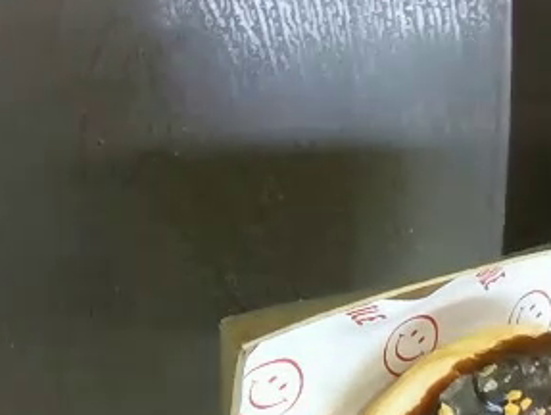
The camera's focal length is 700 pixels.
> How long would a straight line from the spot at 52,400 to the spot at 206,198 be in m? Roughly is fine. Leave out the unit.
0.11
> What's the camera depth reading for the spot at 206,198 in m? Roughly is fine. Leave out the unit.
0.25
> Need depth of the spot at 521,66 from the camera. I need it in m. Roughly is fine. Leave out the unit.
0.25
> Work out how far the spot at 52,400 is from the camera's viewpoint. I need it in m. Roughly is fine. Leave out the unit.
0.27
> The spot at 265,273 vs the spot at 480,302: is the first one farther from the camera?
yes
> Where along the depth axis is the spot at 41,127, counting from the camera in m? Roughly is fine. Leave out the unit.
0.24
